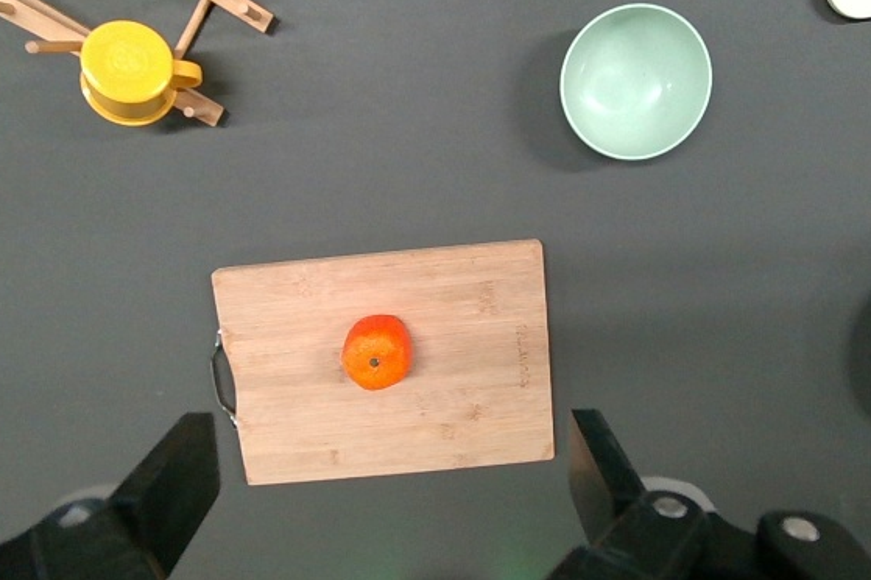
Question: Who is nearer to the camera, the mint-green bowl or the yellow cup? Format: JSON
Answer: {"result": "yellow cup"}

Question: Quick one: is the cutting board near [471, 406] under 0.47 meters wide? Format: JSON
Answer: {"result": true}

Question: is the mint-green bowl thinner than 0.09 meters across
Format: JSON
Answer: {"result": false}

